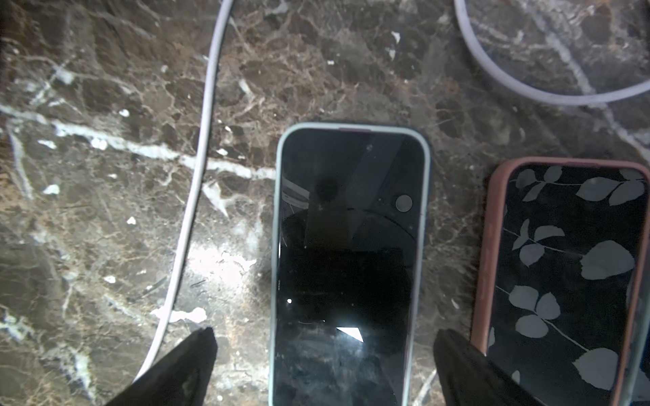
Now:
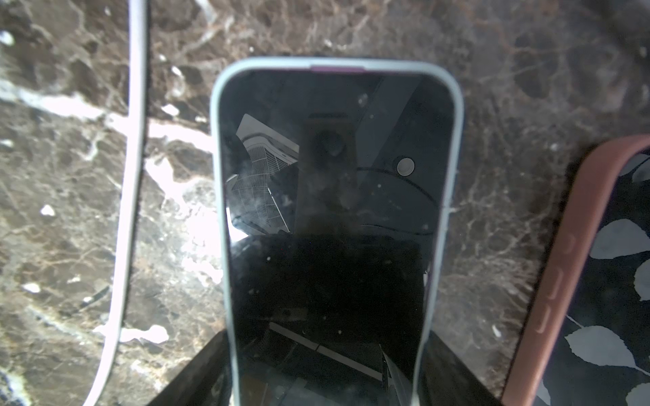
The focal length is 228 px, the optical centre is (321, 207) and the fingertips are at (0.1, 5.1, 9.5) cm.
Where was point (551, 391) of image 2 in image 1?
[496, 338]
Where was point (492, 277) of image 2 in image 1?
[445, 260]
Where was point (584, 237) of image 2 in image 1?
[497, 224]
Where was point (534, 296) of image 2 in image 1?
[477, 274]
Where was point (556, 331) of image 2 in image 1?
[491, 295]
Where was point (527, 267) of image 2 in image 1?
[469, 252]
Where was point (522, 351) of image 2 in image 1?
[475, 318]
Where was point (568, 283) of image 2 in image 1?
[493, 258]
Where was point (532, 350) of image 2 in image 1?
[480, 315]
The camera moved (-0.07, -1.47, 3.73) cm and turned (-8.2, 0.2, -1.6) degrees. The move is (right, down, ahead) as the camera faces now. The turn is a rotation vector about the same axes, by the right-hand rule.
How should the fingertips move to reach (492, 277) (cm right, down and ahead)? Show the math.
Same point in image 1: (445, 260)
Lens distortion: small
Corrected for the turn = (445, 260) rotated by (8.2, -0.2, 1.6) degrees = (440, 230)
Shift in x = 440 - 492 = -52 px
Pixels from centre = 440 - 321 = 119 px
Depth = (focal length * move right - pixels from centre * move ahead) / shift = (228 * (-0.07) - 119 * 3.73) / (-52) = (-15.96 - 443.87) / (-52) = -459.83 / (-52) = 8.8 cm
Right of the camera ~ 6.7 cm
Down from the camera ~ 2.5 cm
Offset = (right, down, depth) - fingertips = (6.7, 2.5, 8.8) - (0.1, 5.1, 9.5) = (6.6, -2.6, -0.7) cm
Between the fingers? no
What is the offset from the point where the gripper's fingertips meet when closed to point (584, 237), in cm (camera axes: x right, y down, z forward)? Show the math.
Same point in image 1: (497, 224)
Lens distortion: small
Corrected for the turn = (497, 224) rotated by (8.2, -0.2, 1.6) degrees = (495, 196)
Shift in x = 495 - 584 = -89 px
Pixels from centre = 495 - 321 = 174 px
Depth = (focal length * move right - pixels from centre * move ahead) / shift = (228 * (-0.07) - 174 * 3.73) / (-89) = (-15.96 - 649.02) / (-89) = -664.98 / (-89) = 7.5 cm
Right of the camera = (x - centre x) * depth / focal length = (584 - 321) * 7.5 / 228 = 8.7 cm
Down from the camera = (y - centre y) * depth / focal length = (237 - 207) * 7.5 / 228 = 1.0 cm
Offset = (right, down, depth) - fingertips = (8.7, 1.0, 7.5) - (0.1, 5.1, 9.5) = (8.6, -4.1, -2.0) cm
Between the fingers? no
